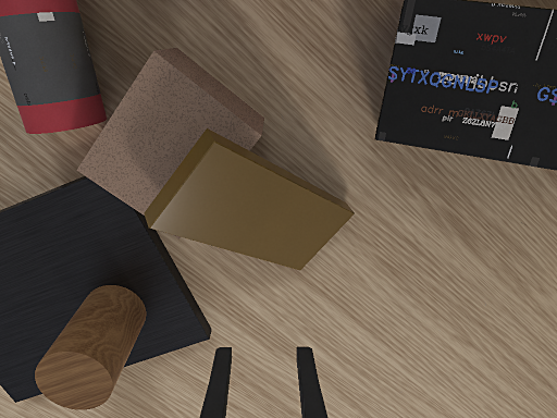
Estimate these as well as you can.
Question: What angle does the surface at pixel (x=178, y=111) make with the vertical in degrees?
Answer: around 90°

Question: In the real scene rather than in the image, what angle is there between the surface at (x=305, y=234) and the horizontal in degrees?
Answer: around 33°

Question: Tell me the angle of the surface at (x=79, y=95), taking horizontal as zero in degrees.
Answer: around 55°

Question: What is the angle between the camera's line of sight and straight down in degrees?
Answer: around 23°

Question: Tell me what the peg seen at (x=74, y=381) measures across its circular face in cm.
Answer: around 4.5 cm

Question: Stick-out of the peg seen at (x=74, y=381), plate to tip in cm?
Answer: around 6.7 cm

